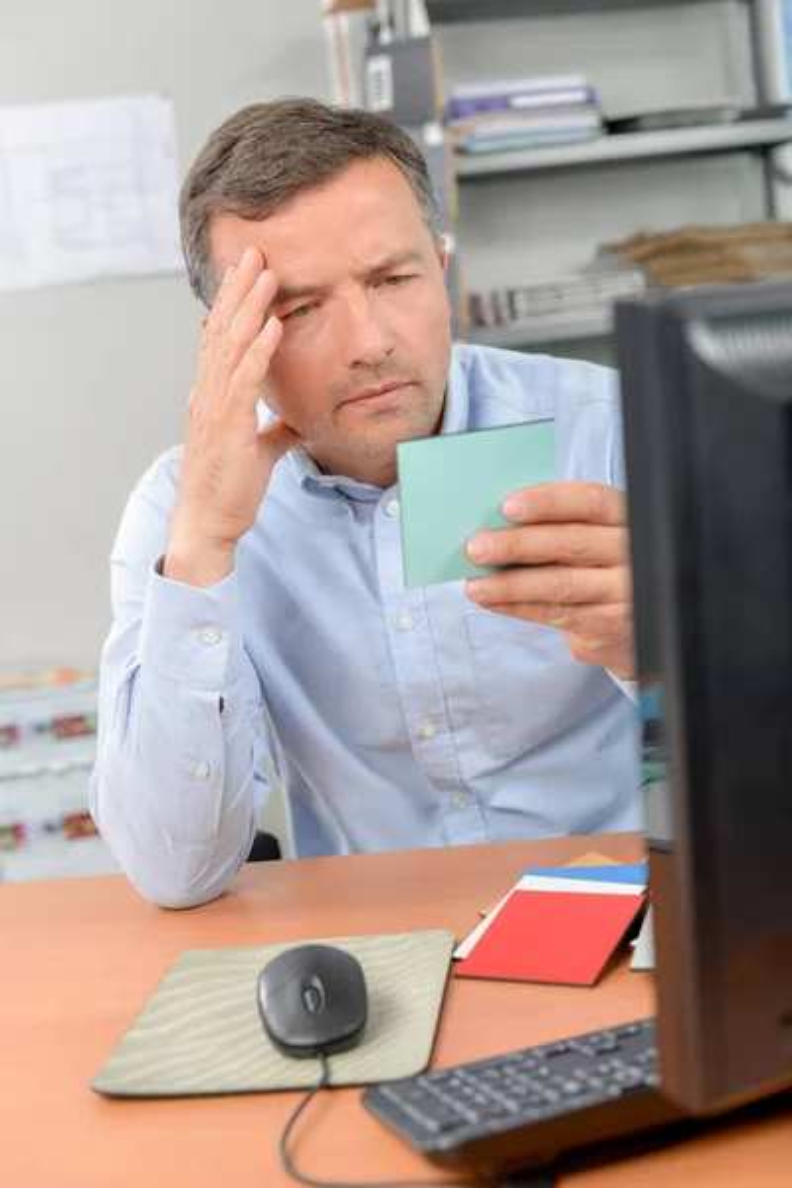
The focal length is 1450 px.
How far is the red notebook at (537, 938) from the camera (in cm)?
103.9
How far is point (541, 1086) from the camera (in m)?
0.753
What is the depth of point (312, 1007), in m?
0.903
